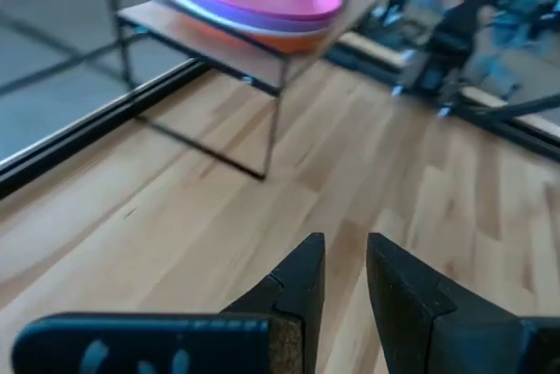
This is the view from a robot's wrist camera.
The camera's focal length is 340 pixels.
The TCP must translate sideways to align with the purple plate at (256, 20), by 71 mm to the left.
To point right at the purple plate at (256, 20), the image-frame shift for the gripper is up.
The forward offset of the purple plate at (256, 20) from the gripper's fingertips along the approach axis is 259 mm.
